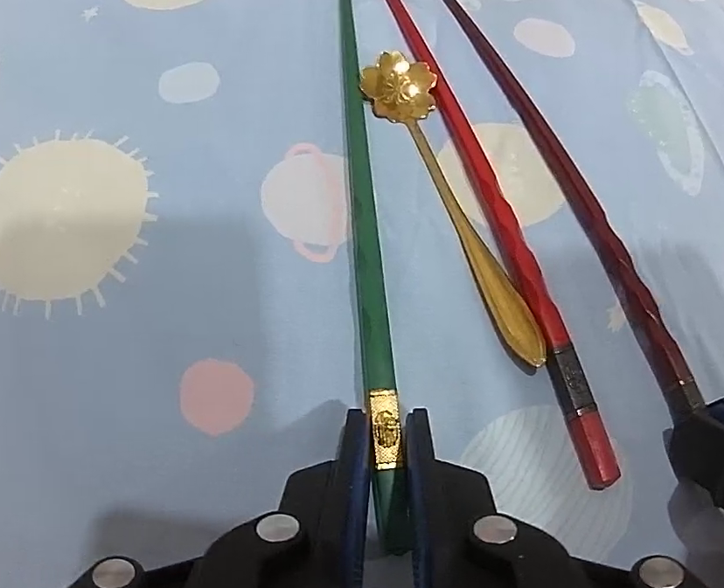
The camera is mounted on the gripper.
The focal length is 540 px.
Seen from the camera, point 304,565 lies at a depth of 7 centimetres.
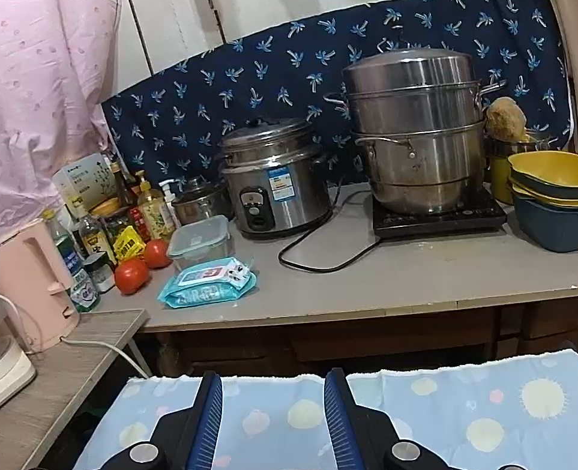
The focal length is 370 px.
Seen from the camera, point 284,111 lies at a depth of 103 centimetres.
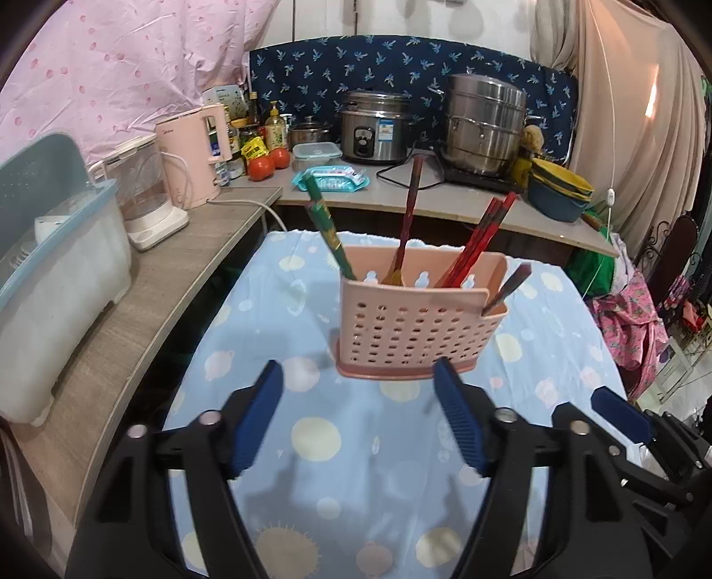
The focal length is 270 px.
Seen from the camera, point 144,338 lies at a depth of 28 centimetres.
